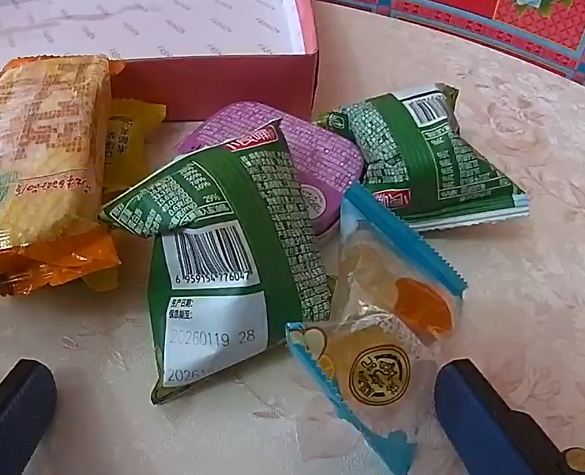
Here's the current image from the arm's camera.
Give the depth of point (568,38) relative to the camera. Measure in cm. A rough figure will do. 24 centimeters
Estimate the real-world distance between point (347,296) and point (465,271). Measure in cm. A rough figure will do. 6 centimeters
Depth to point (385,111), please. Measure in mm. 143 millimeters
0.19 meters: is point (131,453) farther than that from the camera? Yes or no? no
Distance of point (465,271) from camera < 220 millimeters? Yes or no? yes
